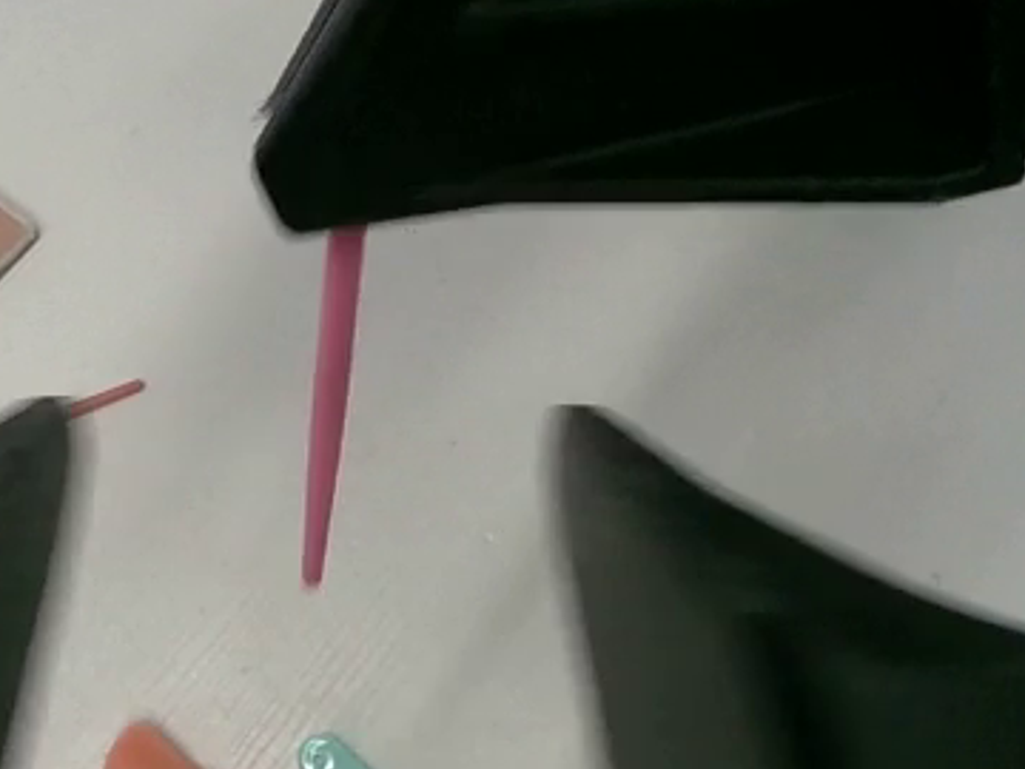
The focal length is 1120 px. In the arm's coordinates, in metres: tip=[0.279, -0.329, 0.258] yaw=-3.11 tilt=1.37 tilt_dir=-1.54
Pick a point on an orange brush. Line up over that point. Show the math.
Orange brush: at (149, 767)
Where the gripper would land: (359, 693)
Gap right in the image ≈ -0.066 m
Gap up in the image ≈ -0.023 m
Image right, in the arm's axes = (cos(yaw), sin(yaw)) = (cos(-3.11), sin(-3.11)) = (-1.000, -0.032)
Image up, in the arm's axes = (-sin(yaw), cos(yaw)) = (0.032, -1.000)
Move = gap right * image right + gap up * image up = -0.066 * (-1.000, -0.032) + (-0.023) * (0.032, -1.000) = (0.065, 0.025) m
Target = tip + move = (0.279, -0.329) + (0.065, 0.025) = (0.344, -0.304) m
Length of the move = sqrt(0.065^2 + 0.025^2) = 0.070 m
Lined up before moving (within 0.02 m)? 0.070 >= 0.02, so no
